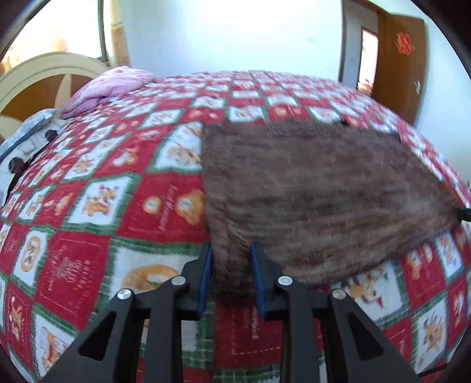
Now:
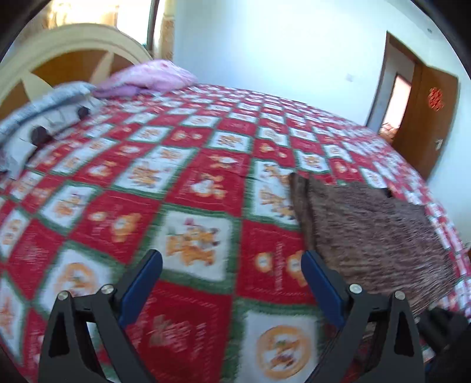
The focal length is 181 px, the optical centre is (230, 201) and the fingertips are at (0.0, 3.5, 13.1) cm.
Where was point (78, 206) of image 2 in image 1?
[40, 203]
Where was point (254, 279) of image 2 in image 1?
[137, 221]
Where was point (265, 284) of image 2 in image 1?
[148, 224]
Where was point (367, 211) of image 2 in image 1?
[298, 138]
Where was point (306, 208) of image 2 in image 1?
[209, 150]
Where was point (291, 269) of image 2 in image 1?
[180, 208]
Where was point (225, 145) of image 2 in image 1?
[154, 122]
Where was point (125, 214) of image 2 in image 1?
[65, 196]
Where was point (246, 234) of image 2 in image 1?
[142, 185]
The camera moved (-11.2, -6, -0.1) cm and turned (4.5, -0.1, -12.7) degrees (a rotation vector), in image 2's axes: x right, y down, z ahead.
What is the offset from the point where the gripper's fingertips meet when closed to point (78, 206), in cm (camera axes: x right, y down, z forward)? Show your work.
In image 1: (40, 203)
Lens distortion: too large to triangulate
Depth ≈ 17.2 cm
Right of the camera ≈ -19.7 cm
Down from the camera ≈ 0.7 cm
Offset = (right, down, depth) - fingertips = (-19.7, 0.7, 17.2) - (0.0, 3.5, 13.1) = (-19.7, -2.8, 4.1) cm
If I closed now, would that point be between the fingertips? no
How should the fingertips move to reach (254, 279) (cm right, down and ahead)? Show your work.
In image 1: (137, 221)
Lens distortion: too large to triangulate
Depth ≈ 15.1 cm
Right of the camera ≈ 2.2 cm
Down from the camera ≈ 7.1 cm
Offset = (right, down, depth) - fingertips = (2.2, 7.1, 15.1) - (0.0, 3.5, 13.1) = (2.2, 3.6, 2.0) cm
If I closed now, would that point be between the fingertips? no
